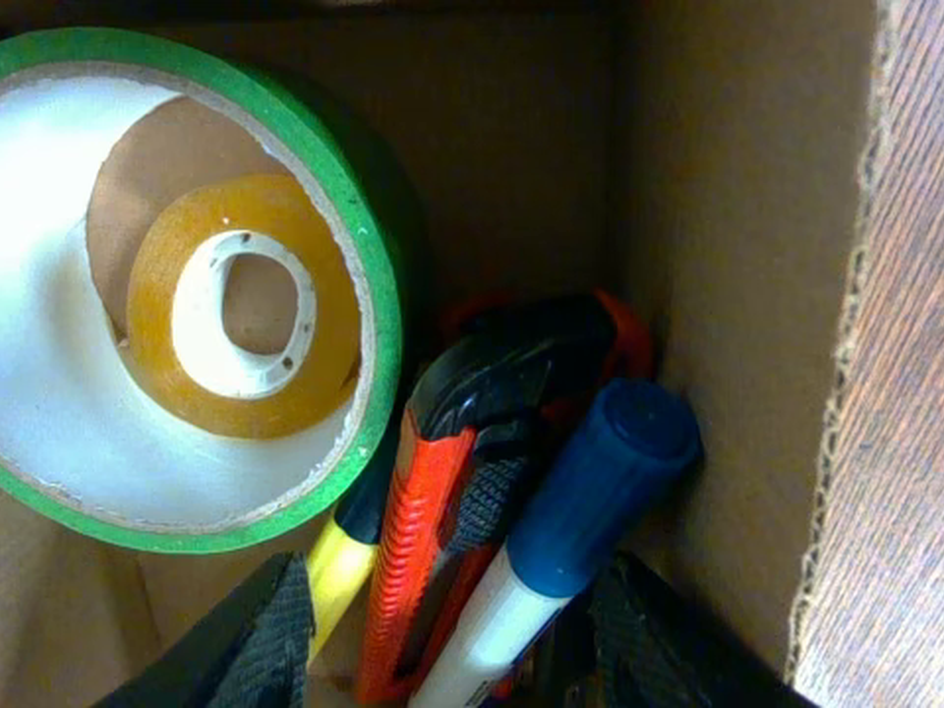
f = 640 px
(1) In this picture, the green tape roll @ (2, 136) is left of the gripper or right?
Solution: Left.
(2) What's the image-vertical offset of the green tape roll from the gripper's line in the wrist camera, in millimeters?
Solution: 58 mm up.
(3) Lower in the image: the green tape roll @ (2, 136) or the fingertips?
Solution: The fingertips.
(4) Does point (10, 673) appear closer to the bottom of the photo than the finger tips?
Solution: Yes.
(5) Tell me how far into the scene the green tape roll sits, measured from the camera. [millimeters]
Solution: Approximately 113 mm.
